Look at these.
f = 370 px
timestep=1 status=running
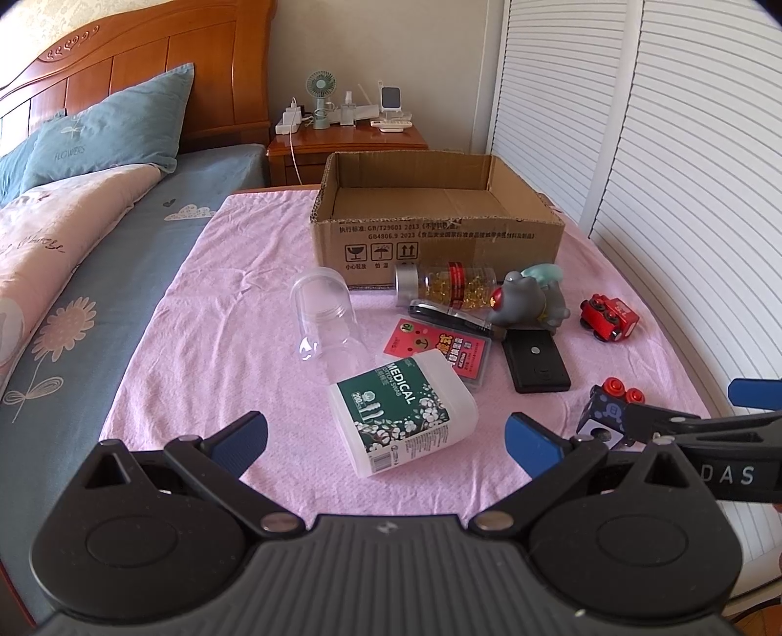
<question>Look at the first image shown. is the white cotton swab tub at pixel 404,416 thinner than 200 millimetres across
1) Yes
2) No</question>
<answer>1</answer>
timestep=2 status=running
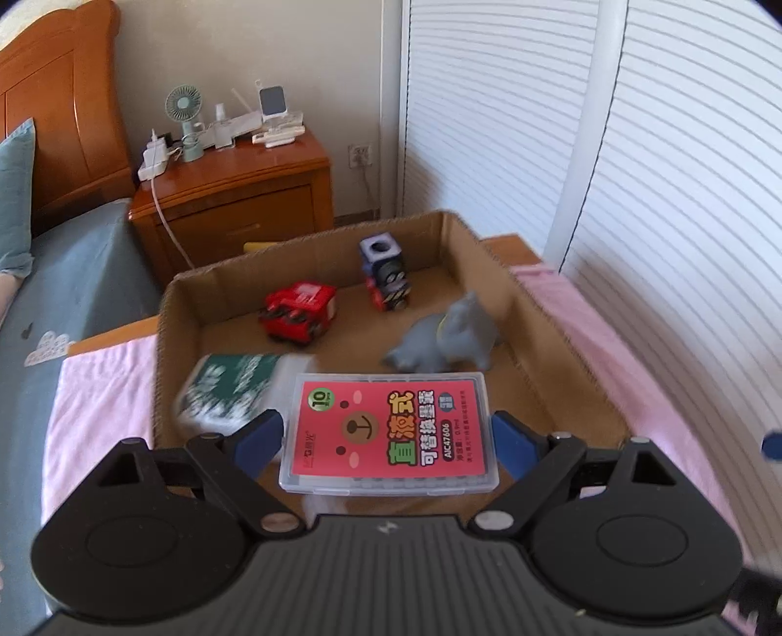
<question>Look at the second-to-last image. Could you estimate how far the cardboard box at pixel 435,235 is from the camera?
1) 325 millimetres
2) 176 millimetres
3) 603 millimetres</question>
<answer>1</answer>
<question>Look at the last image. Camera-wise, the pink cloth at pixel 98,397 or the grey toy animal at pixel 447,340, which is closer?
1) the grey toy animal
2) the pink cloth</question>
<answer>1</answer>
